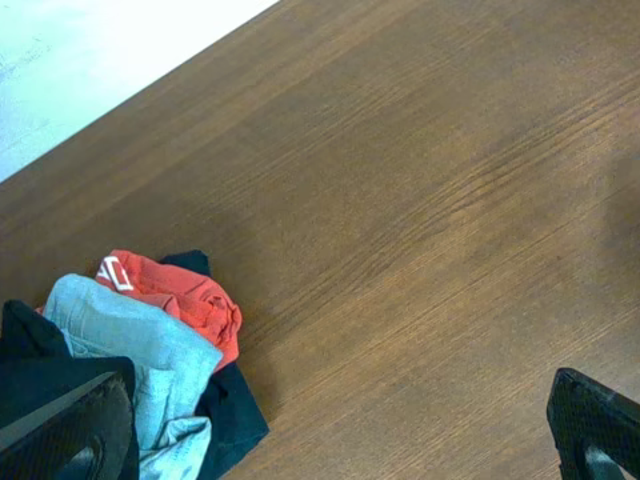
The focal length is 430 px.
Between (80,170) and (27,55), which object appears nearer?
(27,55)

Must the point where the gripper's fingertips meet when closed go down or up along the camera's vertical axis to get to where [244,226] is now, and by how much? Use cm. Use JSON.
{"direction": "up", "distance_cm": 5.0}

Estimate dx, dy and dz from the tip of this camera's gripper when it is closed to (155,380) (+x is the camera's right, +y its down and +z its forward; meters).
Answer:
(-0.130, 0.074, 0.242)

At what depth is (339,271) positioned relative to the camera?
468mm

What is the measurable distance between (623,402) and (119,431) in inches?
3.89

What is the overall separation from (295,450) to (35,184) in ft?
1.670

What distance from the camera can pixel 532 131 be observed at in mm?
464

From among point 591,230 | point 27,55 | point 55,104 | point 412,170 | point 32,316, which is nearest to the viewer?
point 32,316

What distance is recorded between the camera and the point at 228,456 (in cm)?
39.1

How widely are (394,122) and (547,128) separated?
0.557 feet

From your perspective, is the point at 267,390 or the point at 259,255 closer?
the point at 267,390

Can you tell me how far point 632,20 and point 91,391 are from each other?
2.069ft

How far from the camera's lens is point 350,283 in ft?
1.510

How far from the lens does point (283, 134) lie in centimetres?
54.5

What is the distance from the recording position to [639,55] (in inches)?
18.16

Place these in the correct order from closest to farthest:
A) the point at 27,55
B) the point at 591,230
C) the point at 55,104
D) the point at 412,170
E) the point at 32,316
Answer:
the point at 32,316, the point at 591,230, the point at 412,170, the point at 27,55, the point at 55,104

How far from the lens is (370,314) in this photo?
444mm

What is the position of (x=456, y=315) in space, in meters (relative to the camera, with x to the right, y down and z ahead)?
(0.136, 0.075, 0.422)

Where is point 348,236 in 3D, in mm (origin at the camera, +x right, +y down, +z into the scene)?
(32, -4, 478)

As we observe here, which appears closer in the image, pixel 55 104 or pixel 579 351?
pixel 579 351

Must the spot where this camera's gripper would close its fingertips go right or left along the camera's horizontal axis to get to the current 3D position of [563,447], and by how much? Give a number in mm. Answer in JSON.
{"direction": "right", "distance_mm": 47}

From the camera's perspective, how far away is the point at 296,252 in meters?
0.487

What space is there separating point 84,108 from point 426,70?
465 mm

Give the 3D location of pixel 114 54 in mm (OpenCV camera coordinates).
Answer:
(-266, -241, 573)

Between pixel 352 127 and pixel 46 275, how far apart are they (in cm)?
43.0

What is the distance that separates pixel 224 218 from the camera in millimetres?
525

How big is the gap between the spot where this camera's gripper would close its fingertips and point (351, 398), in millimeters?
350
